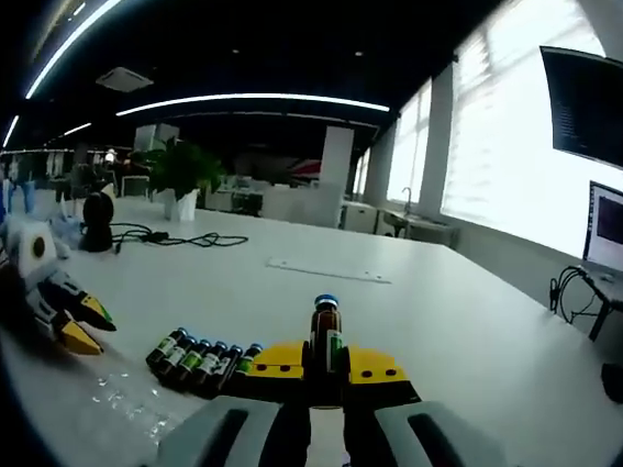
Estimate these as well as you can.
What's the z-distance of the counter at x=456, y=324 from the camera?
32.5 cm
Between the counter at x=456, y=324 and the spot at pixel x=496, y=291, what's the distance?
29.9 cm
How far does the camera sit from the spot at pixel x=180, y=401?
14.2 cm
